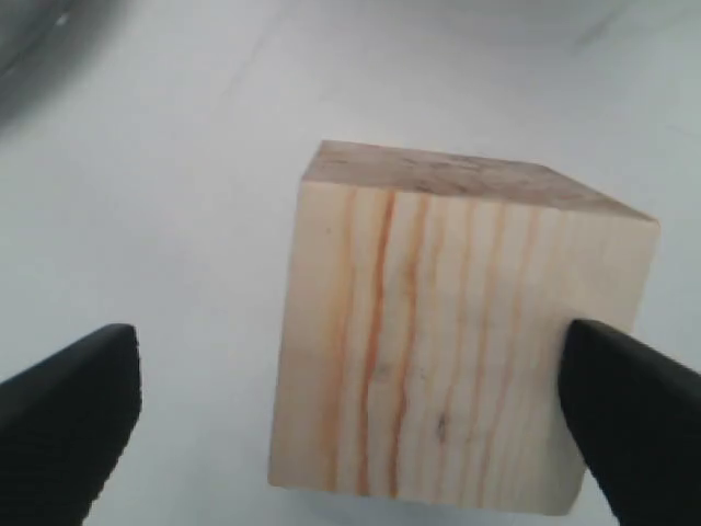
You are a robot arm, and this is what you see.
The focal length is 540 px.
Q1. So is the point at (412, 389) further from the camera than 9.4 in, would you say? (Y/N)
A1. N.

Q2. Is the point at (285, 252) or is the point at (526, 433) the farther one from the camera? Tell me briefly.
A2. The point at (285, 252), by depth.

Q3. If you measured from the camera, how much farther would the point at (243, 59) be than the point at (308, 349)? Tell me briefly.
A3. The point at (243, 59) is 2.3 in farther back.

Q4. Nearer to camera: the point at (605, 113), or the point at (549, 358)? Tell me briefly.
A4. The point at (549, 358) is closer to the camera.

